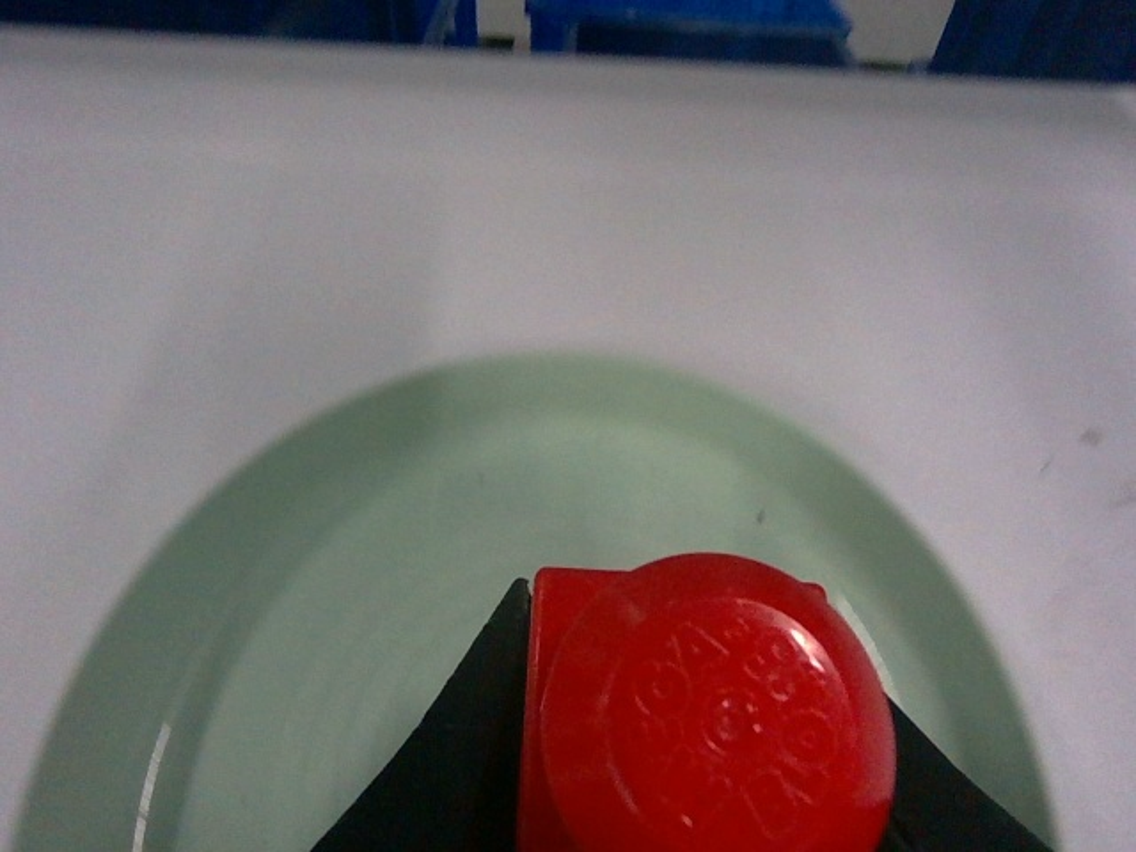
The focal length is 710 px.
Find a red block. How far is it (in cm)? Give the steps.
Location: (710, 710)
Edges: (526, 702), (890, 702)
Apparent size = 890 - 526 = 364 px
Actual size ≈ 3.5 cm
Distance from the camera = focal length · actual size / apparent size = 710 · 3.5 / 364 = 6.8 cm
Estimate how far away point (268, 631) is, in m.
0.157
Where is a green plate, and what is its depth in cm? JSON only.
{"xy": [355, 570], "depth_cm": 16.5}
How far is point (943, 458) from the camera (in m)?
0.196
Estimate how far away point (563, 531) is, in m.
0.173
